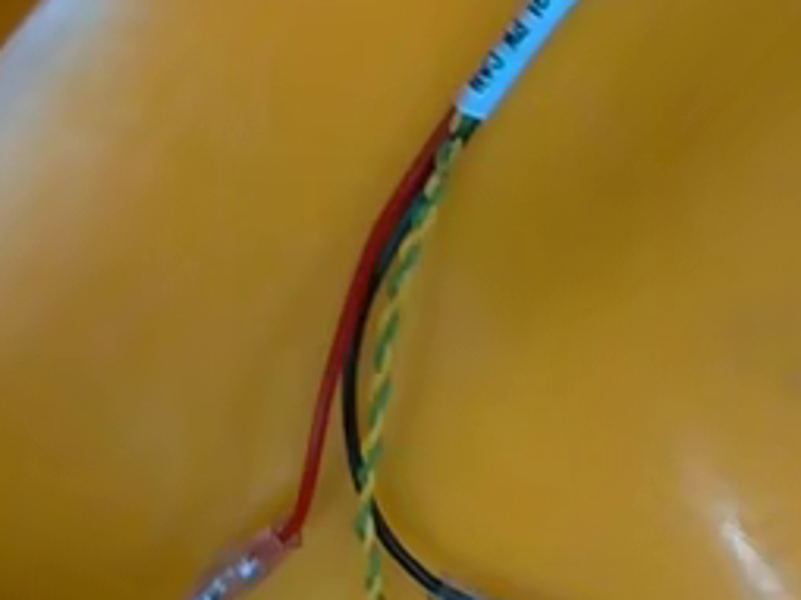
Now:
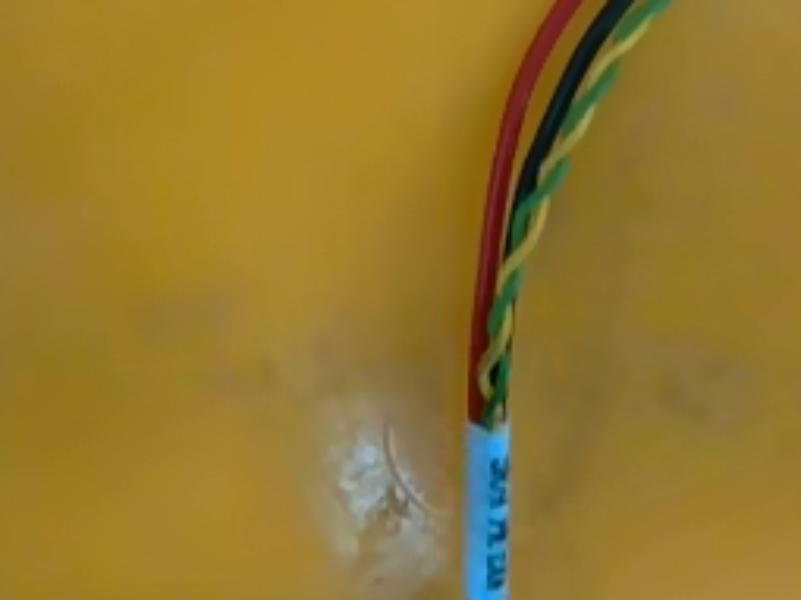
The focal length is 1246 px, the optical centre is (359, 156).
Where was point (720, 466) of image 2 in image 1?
out of view
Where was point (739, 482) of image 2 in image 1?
out of view
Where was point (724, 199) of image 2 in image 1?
out of view
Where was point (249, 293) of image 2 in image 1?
out of view
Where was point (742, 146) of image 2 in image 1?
out of view
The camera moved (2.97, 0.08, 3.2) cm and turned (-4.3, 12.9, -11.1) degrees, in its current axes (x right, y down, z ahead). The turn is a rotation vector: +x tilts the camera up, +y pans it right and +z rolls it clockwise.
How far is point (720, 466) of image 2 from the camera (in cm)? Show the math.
In image 1: out of view, so can't triangulate
Estimated depth ≈ 14.4 cm
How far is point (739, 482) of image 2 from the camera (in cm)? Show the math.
In image 1: out of view, so can't triangulate
Estimated depth ≈ 14.5 cm
